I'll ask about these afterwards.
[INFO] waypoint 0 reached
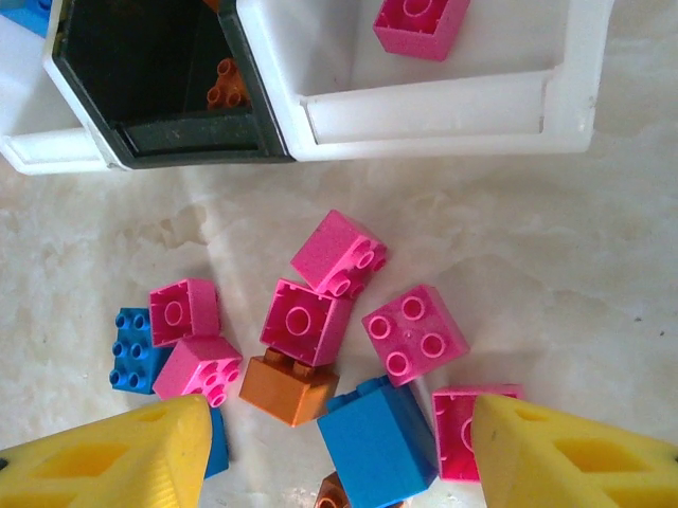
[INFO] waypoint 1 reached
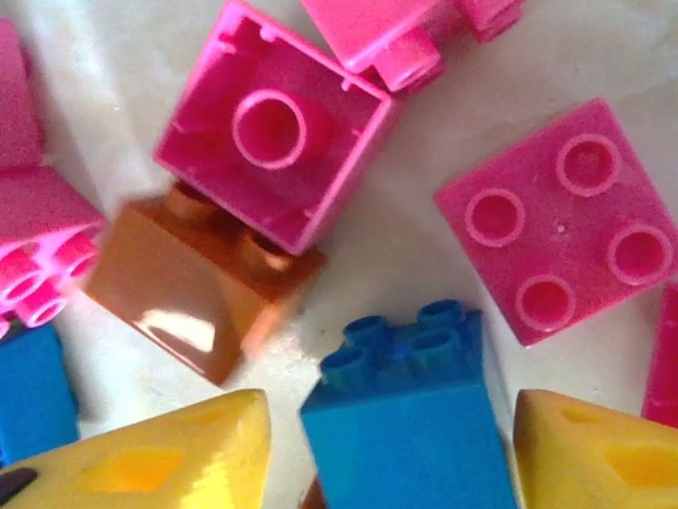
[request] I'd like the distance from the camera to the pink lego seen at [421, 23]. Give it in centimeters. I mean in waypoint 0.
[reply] It's about 18.2 cm away.
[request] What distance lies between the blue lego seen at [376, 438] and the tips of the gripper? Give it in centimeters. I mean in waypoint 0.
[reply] 7.2 cm from the fingertips.
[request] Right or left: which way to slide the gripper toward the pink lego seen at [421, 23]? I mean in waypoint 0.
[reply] Hmm, right.
